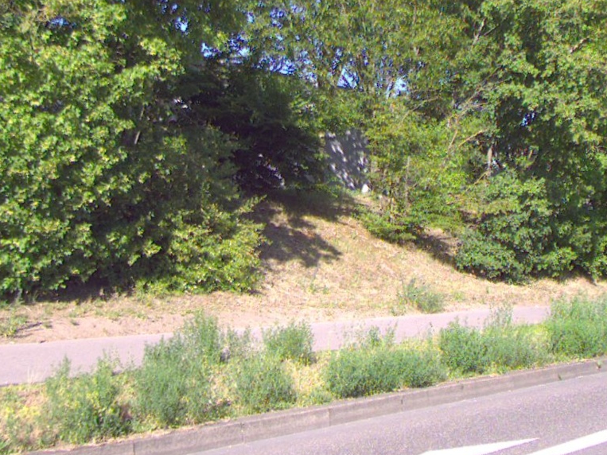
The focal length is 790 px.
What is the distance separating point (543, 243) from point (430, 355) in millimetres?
11770

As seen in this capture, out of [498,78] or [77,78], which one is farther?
[498,78]

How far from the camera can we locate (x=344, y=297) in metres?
14.2

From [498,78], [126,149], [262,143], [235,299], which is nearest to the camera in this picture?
[126,149]

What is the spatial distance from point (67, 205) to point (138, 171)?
133 centimetres

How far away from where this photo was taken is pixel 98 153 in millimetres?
10382

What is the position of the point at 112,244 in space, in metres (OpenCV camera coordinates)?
(-2.74, 0.24, 11.15)

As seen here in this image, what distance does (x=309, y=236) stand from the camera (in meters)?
16.8

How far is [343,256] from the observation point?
54.4 ft

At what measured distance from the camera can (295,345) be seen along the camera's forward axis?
8.63 metres

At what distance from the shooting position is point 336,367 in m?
7.36

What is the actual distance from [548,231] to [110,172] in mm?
11705

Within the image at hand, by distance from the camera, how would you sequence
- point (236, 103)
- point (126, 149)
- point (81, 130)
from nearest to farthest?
point (81, 130) → point (126, 149) → point (236, 103)

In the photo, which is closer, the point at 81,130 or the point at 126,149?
the point at 81,130

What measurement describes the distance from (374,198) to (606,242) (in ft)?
20.3

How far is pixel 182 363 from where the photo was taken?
25.0 feet

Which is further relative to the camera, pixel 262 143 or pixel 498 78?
pixel 498 78

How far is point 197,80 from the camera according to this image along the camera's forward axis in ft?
54.8

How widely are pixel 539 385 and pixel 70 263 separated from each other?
20.2ft

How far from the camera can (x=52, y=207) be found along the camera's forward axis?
10.1 metres

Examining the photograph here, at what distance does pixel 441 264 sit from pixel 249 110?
18.1 ft

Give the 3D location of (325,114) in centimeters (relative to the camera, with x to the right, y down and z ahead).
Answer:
(45, -229, 1680)

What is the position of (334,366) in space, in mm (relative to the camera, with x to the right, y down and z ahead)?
(282, 1265, 7473)
